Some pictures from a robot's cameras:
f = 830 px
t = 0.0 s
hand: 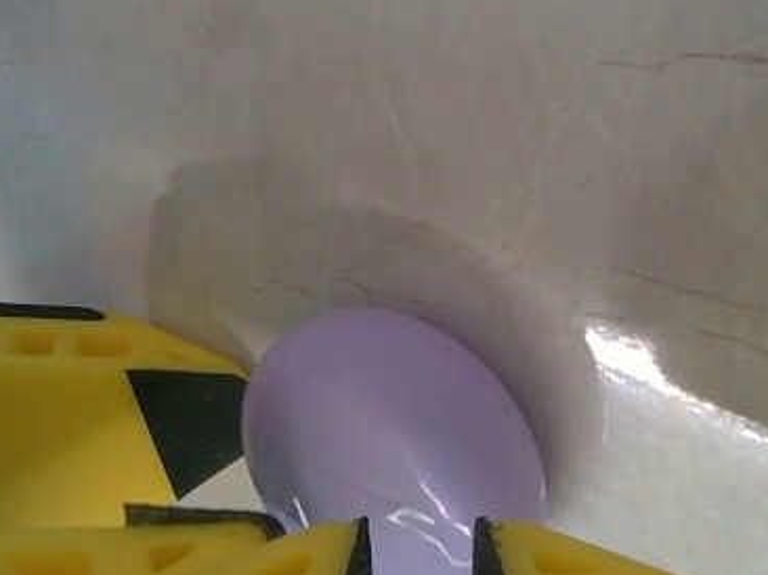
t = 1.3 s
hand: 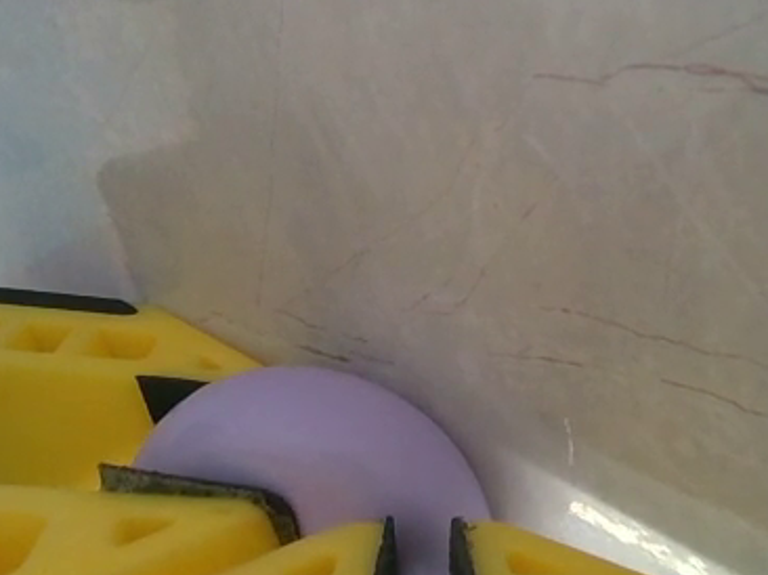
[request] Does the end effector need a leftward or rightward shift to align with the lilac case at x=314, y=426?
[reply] left
